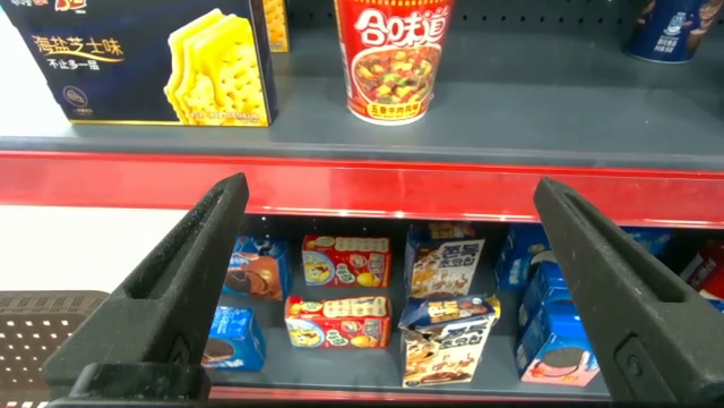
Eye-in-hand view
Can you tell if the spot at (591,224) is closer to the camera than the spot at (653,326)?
no
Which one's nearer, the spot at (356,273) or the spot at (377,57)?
the spot at (377,57)
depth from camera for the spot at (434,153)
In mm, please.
~265 millimetres
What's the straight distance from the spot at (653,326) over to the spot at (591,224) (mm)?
~35 millimetres
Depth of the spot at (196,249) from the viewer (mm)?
~90 millimetres
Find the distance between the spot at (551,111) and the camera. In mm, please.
~319 millimetres
